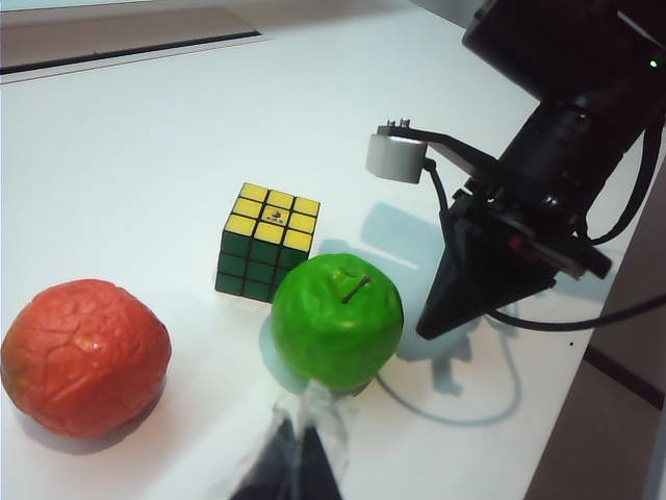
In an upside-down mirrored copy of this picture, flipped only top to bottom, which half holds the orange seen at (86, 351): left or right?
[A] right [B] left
B
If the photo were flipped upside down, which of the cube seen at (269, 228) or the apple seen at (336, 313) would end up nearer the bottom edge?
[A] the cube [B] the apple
A
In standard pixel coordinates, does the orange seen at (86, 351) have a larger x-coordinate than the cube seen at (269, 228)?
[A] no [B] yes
A
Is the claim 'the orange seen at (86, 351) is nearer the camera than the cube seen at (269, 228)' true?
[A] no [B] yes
B
